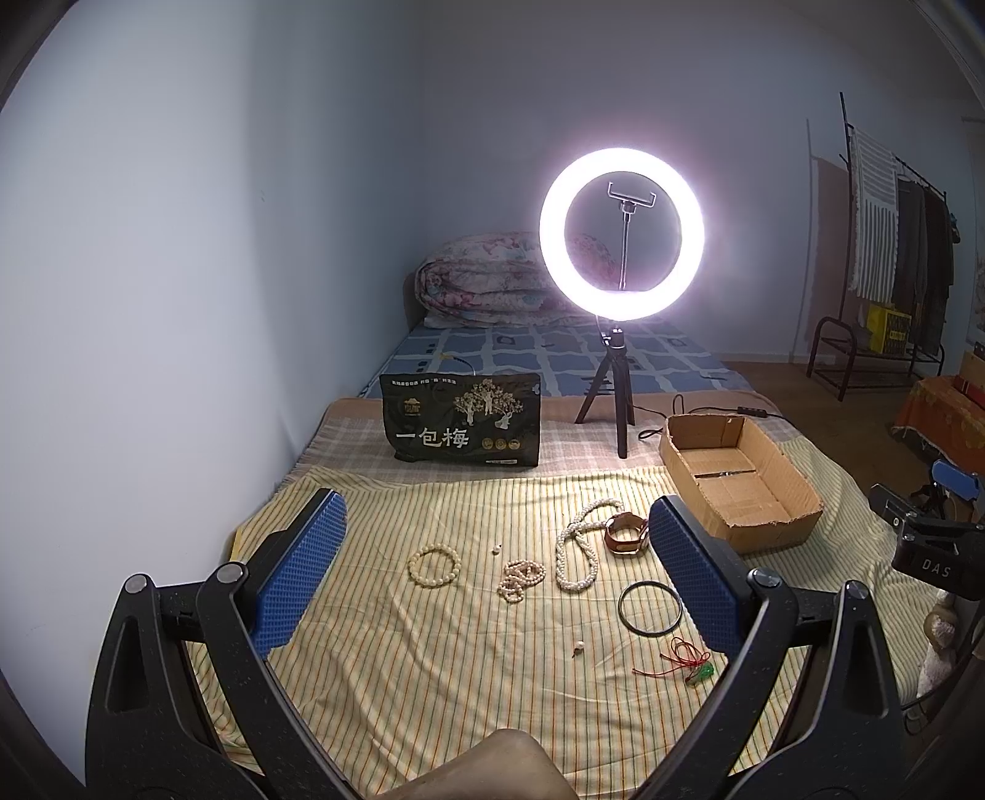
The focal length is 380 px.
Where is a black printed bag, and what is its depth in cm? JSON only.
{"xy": [436, 415], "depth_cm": 56.1}
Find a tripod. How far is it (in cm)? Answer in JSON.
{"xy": [614, 343], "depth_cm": 58.1}
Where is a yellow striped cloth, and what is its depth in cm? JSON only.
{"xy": [398, 673], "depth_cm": 26.8}
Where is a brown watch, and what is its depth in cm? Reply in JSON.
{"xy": [623, 520], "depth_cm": 44.0}
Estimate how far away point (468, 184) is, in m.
1.577
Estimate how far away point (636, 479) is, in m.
0.515
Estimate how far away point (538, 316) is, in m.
1.333
